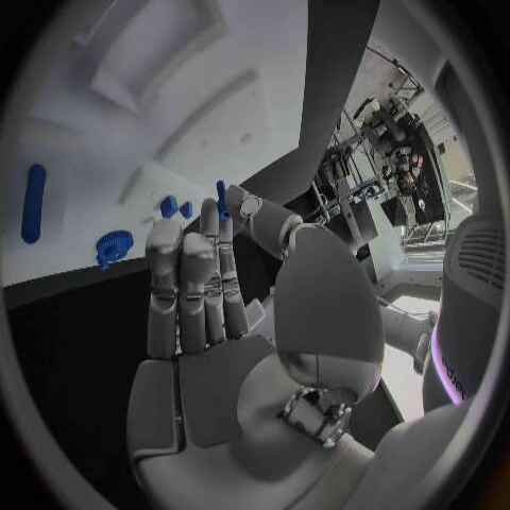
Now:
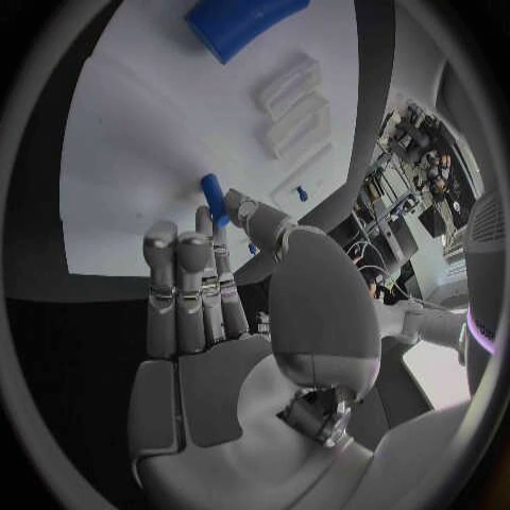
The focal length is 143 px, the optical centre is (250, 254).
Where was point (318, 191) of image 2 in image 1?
[250, 153]
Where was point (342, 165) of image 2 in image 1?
[288, 119]
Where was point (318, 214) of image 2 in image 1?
[260, 184]
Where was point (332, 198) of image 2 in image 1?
[278, 165]
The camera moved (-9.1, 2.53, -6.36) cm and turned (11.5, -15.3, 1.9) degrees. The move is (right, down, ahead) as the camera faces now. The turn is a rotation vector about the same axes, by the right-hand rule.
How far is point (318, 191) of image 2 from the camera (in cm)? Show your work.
Match in image 1: (250, 153)
Lens distortion: too large to triangulate
Estimated depth ≈ 26.7 cm
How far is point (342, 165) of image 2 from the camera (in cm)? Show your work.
Match in image 1: (288, 119)
Lens distortion: too large to triangulate
Estimated depth ≈ 22.5 cm
